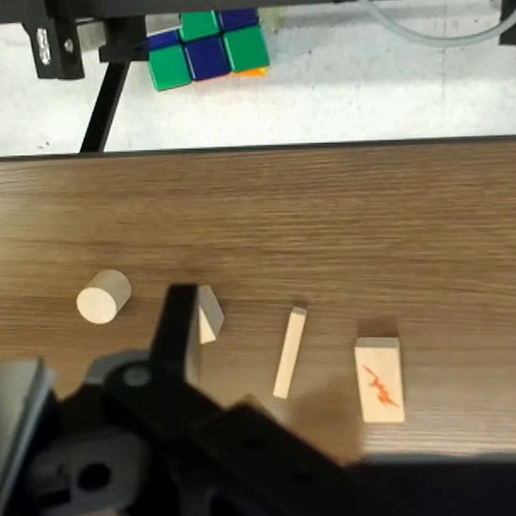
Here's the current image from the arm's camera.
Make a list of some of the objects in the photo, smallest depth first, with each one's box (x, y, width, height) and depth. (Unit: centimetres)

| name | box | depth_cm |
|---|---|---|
| wooden block with red marking | [354, 337, 51, 86] | 44.7 |
| wooden cylinder | [77, 269, 54, 55] | 45.8 |
| colorful cube puzzle | [147, 9, 122, 82] | 94.4 |

